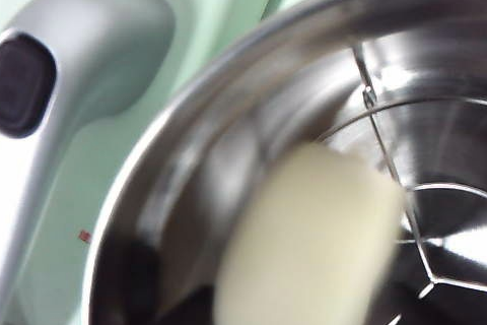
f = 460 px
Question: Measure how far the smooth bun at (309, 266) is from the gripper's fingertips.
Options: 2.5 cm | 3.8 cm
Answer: 2.5 cm

